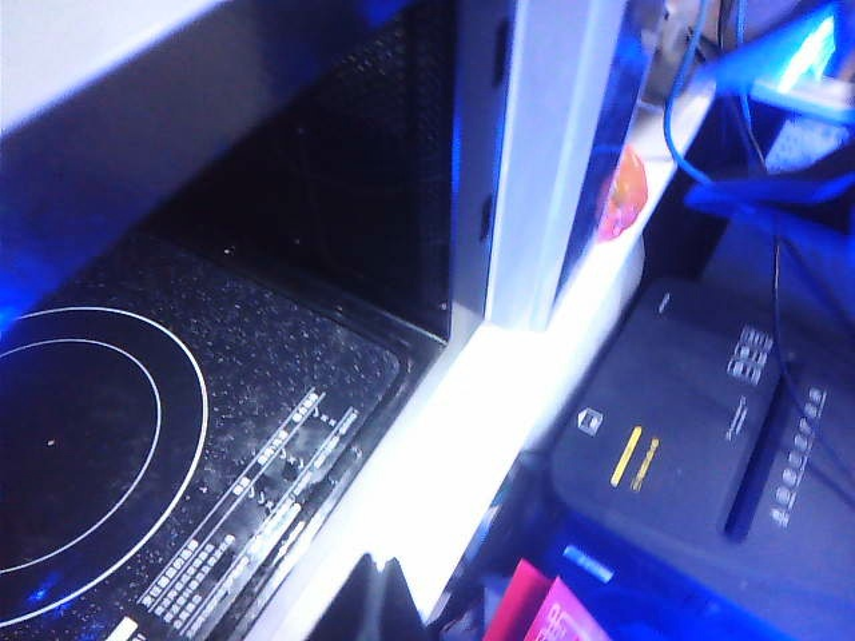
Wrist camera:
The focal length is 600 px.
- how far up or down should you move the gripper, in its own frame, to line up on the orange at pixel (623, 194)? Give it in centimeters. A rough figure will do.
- 4 cm down
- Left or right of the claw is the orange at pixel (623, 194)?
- right
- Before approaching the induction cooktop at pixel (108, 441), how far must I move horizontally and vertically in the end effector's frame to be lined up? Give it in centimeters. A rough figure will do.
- 14 cm left and 10 cm down
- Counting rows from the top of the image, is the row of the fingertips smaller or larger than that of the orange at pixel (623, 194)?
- larger
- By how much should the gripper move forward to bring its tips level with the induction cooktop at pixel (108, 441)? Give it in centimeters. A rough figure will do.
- 14 cm
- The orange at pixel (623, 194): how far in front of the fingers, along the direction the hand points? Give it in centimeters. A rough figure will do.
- 32 cm
